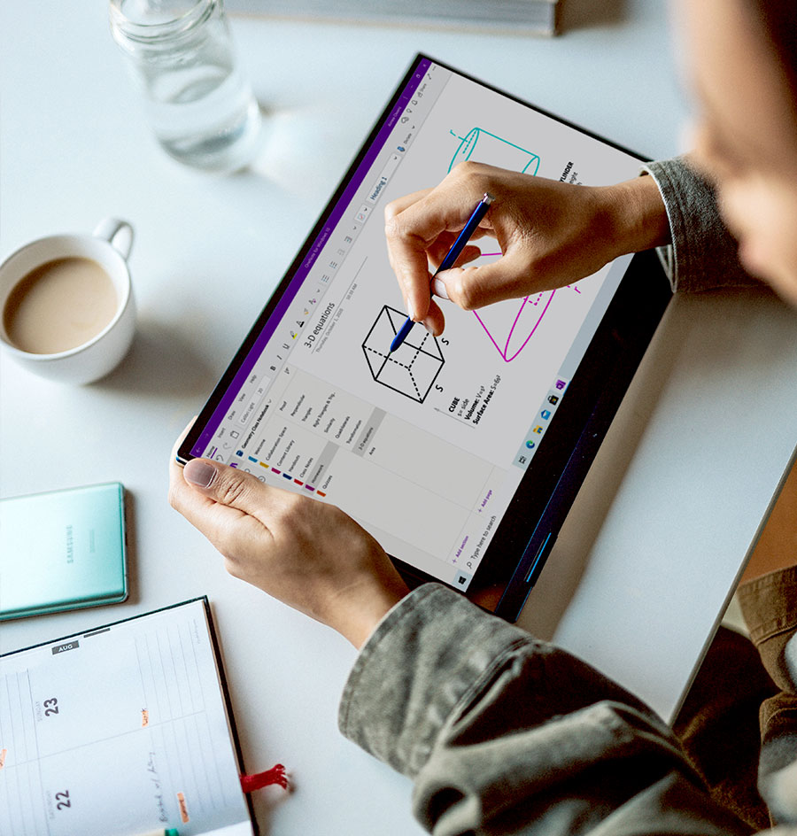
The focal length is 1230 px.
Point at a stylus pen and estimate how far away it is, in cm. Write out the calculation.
Pixel: (450, 259)
Edge pixels: (390, 352), (491, 195)
Size in pixels = sqrt((491 - 390)^2 + (352 - 195)^2) = 187 px
Real size ≈ 10.4 cm
Distance = focal length * real size / size in pixels = 1230 * 10.4 / 187 = 68.4 cm
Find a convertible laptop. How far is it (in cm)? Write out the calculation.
Pixel: (448, 396)
Edge pixels: (399, 568), (497, 90)
Size in pixels = sqrt((497 - 399)^2 + (568 - 90)^2) = 488 px
Real size ≈ 28.0 cm
Distance = focal length * real size / size in pixels = 1230 * 28.0 / 488 = 70.6 cm
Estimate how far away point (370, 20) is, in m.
0.836
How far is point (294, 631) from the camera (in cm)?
69.8
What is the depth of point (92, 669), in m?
0.679
